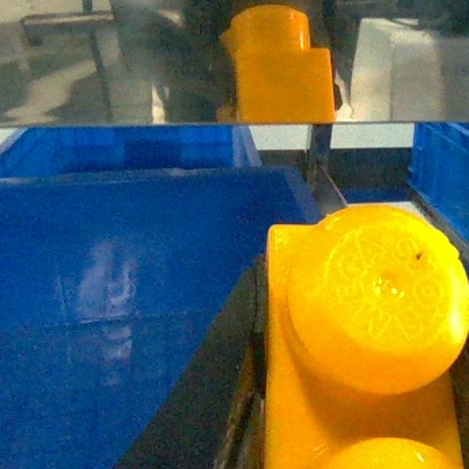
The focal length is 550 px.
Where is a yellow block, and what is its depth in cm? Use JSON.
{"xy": [370, 294], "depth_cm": 7.1}
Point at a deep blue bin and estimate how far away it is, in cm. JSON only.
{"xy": [34, 151], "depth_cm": 80.6}
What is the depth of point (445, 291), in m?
0.070
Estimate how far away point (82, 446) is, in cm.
45.5
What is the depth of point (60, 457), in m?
0.445
